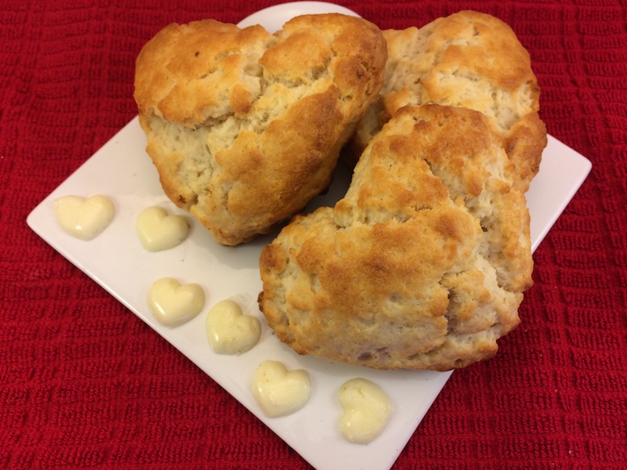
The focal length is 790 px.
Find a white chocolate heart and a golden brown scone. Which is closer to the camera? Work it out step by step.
White chocolate heart: pixel (363, 410), depth ≈ 23.2 cm
Golden brown scone: pixel (407, 251), depth ≈ 20.9 cm
Comparison: 20.9 < 23.2
Closer: golden brown scone
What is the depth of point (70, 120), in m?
0.301
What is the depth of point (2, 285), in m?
0.266
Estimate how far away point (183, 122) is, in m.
0.232
